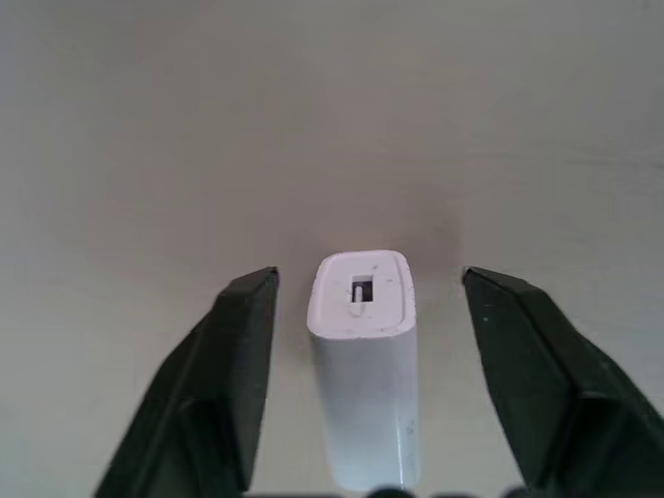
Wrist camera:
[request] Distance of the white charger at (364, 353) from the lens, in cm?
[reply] It's about 9 centimetres away.
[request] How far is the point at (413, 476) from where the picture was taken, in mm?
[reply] The camera is 102 millimetres from the point at (413, 476).
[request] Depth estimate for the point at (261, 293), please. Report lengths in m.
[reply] About 0.10 metres.
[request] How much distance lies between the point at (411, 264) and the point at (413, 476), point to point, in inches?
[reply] My estimate is 2 inches.
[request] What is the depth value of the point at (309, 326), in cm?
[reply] It's 9 centimetres away.
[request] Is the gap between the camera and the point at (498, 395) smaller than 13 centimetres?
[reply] Yes.
